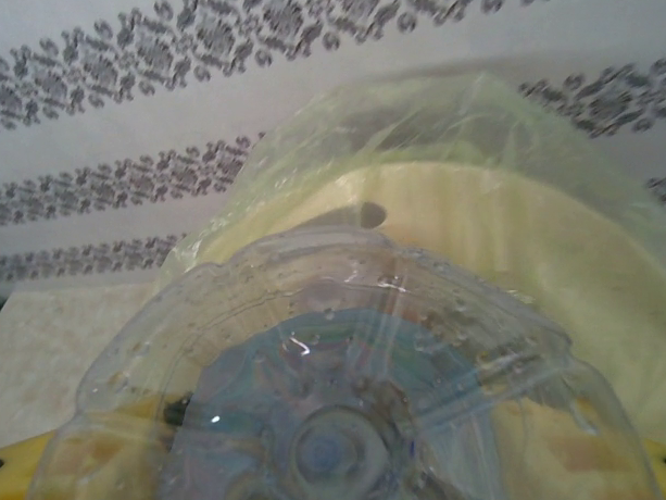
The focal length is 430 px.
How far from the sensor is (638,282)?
180mm

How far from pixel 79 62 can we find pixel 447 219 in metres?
0.346

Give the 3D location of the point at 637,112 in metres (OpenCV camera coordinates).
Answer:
(0.253, -0.114, 0.353)

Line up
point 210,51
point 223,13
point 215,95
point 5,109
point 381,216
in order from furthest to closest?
point 5,109 > point 215,95 > point 210,51 > point 223,13 > point 381,216

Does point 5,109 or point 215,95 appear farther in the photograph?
point 5,109

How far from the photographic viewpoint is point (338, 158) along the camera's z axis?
257 millimetres

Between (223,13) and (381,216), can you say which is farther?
(223,13)

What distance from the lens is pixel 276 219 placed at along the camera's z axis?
0.268 metres

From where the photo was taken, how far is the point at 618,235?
0.183 meters

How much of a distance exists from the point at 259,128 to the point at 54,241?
416mm

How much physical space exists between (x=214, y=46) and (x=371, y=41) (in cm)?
12.8

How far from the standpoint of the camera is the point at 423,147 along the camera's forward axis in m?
0.248

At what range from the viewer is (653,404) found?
7.26 inches

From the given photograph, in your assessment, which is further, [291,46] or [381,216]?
[291,46]

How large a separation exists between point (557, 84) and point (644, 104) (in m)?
0.076

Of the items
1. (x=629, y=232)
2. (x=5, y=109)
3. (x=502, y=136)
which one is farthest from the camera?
(x=5, y=109)

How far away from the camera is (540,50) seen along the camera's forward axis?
12.59 inches

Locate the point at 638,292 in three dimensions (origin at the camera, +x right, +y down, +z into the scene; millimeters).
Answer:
(132, 19, 183)

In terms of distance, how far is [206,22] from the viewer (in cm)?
33.2

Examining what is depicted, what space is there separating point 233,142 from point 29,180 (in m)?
0.285

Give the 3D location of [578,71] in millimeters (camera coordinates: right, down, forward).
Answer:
(190, -139, 329)

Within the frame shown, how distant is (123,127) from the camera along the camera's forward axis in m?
0.431

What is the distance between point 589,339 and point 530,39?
220 mm
